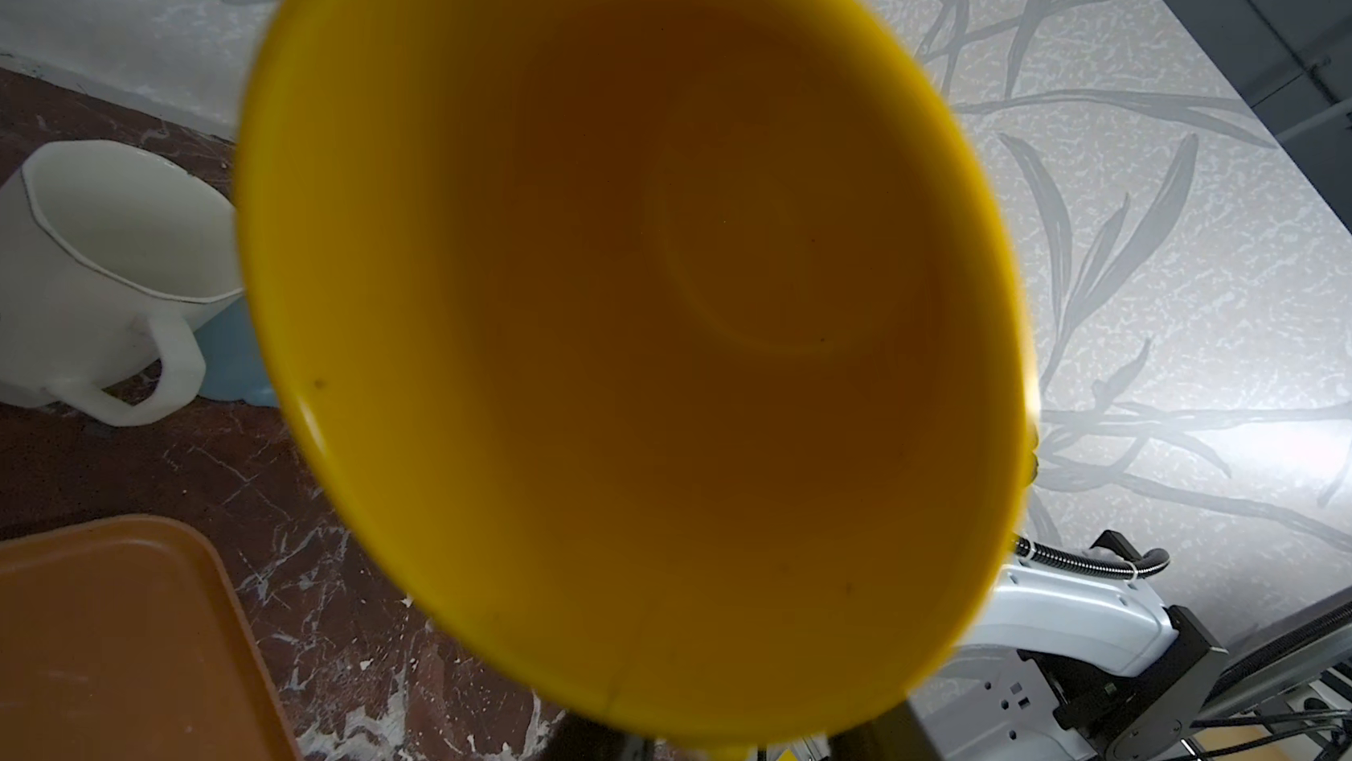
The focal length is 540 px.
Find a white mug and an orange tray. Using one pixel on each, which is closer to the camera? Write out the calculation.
White mug: pixel (103, 236), depth ≈ 27.2 cm
Orange tray: pixel (124, 701), depth ≈ 24.2 cm
Compare the depths: 24.2 < 27.2
Answer: orange tray
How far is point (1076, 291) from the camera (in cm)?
75.0
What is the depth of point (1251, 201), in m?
0.705
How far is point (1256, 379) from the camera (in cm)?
69.8
